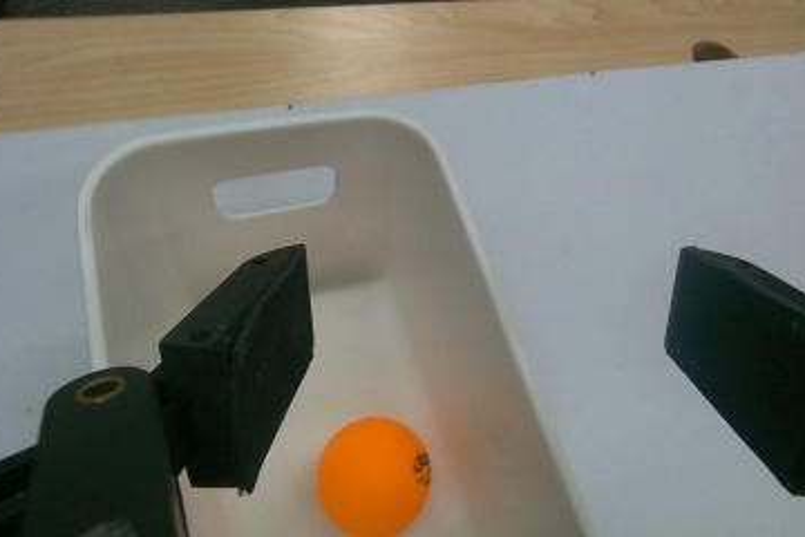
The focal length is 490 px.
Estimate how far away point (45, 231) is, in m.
0.209
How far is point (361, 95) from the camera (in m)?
0.311
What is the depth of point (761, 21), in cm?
44.5
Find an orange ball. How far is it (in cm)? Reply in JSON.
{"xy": [372, 482], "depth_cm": 16.7}
